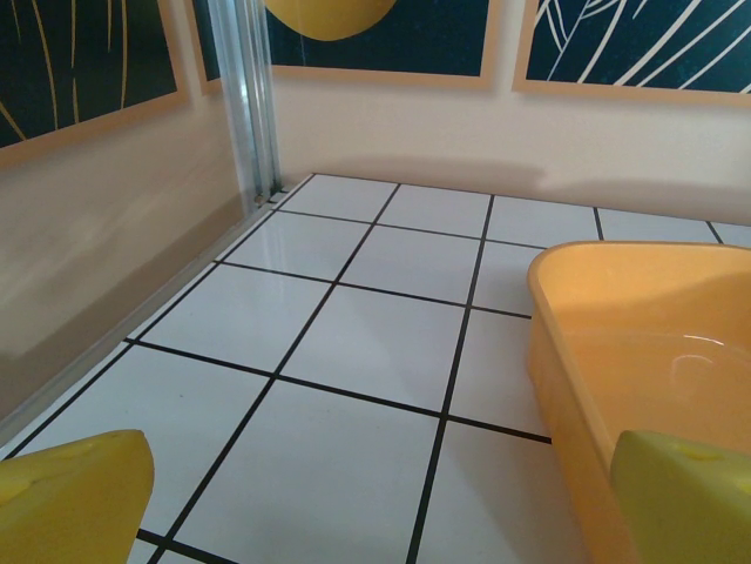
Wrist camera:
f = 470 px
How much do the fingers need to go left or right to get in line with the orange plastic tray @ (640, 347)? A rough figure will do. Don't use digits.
Sixteen centimetres right

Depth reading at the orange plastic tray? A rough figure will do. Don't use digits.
Twenty-eight centimetres

